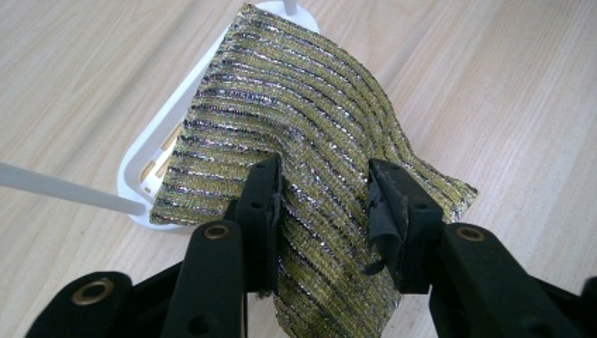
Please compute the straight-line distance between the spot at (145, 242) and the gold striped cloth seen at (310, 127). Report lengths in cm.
14.9 centimetres
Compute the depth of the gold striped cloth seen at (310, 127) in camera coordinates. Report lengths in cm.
10.6 centimetres
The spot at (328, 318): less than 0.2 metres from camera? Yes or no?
yes
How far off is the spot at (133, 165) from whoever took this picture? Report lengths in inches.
7.4 inches
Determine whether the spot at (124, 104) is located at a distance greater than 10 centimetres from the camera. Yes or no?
yes
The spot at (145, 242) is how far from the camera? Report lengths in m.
0.195 metres
